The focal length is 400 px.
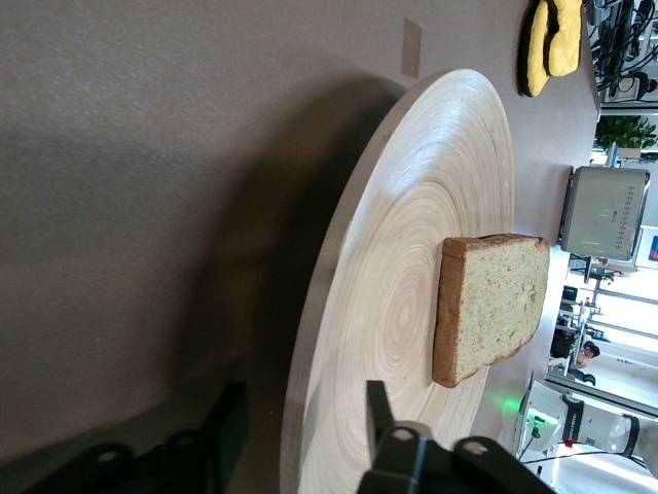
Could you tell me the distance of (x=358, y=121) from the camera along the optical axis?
201 millimetres

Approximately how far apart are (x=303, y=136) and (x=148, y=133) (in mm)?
71

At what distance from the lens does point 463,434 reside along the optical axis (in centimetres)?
35.3

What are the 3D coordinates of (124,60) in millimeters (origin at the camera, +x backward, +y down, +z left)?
(-104, -50, 55)

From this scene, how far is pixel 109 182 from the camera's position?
0.11 m

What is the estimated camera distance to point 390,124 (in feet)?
0.52

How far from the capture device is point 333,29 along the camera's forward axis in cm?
17.2

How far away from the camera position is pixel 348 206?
0.14m

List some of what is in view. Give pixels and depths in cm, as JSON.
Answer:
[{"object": "toaster", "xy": [607, 211], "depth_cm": 106.2}, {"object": "bread", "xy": [494, 303], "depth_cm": 31.5}, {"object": "round wooden plate", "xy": [410, 205], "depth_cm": 23.1}, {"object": "yellow oven mitt", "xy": [555, 41], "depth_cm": 47.1}]

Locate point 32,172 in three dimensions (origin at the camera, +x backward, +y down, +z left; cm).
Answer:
(-9.2, -1.8, 7.0)

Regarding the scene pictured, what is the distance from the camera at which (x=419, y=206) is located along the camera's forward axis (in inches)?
9.54

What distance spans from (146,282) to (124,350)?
21 mm

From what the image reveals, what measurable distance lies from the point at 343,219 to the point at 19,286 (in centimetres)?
9.2

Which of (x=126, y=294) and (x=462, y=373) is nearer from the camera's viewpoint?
(x=126, y=294)

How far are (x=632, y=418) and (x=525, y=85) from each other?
108.7 centimetres

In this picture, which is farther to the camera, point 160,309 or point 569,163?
point 569,163

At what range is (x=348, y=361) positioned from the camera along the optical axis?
19.5 cm

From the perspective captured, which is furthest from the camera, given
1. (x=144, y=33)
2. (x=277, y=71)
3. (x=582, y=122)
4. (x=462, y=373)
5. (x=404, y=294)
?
(x=582, y=122)
